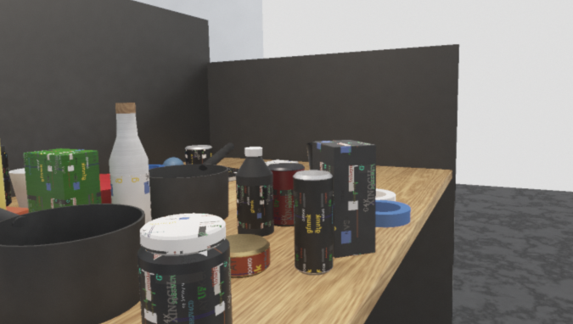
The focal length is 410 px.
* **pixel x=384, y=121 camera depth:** 141.3 cm
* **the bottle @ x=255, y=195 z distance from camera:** 70.0 cm
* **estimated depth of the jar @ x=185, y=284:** 31.6 cm
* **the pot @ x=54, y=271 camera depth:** 41.4 cm
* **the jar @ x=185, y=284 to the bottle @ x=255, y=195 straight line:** 38.7 cm
